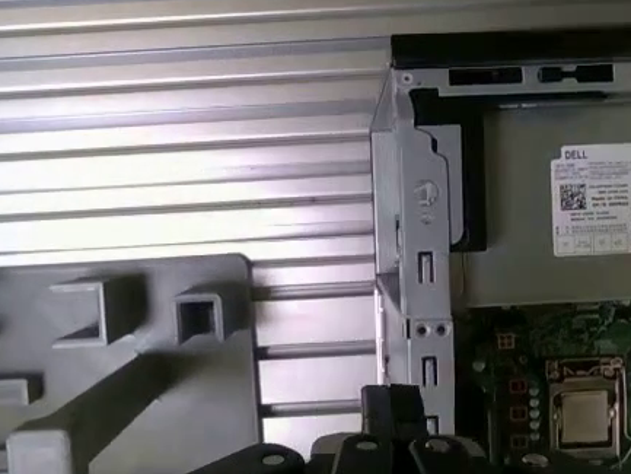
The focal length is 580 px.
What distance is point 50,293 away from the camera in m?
0.38

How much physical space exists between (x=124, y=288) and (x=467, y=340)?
22.0 cm

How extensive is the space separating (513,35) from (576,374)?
243mm

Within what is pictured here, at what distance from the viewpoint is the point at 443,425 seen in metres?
0.21

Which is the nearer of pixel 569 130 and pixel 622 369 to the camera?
pixel 569 130

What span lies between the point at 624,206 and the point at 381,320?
0.603 ft

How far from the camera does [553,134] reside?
0.713 feet

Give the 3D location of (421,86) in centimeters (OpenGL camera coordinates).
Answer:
(3.9, 5.5, -20.9)

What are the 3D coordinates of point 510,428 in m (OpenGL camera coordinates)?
(0.126, -0.123, -0.361)

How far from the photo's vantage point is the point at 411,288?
0.21 m

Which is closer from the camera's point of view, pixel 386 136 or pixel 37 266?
pixel 386 136

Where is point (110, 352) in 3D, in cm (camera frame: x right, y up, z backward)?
(-13.4, -7.5, -38.0)

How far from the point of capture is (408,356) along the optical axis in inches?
8.19

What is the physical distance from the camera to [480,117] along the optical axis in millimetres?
207

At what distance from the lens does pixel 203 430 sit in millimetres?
379

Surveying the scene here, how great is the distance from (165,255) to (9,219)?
107 millimetres

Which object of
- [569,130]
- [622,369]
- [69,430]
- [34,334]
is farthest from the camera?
[34,334]

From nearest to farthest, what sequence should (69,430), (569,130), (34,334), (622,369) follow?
(569,130), (69,430), (622,369), (34,334)

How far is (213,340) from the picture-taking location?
1.241ft

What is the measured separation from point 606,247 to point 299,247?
0.664 ft

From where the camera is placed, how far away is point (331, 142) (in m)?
0.37

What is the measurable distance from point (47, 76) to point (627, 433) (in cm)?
44.2
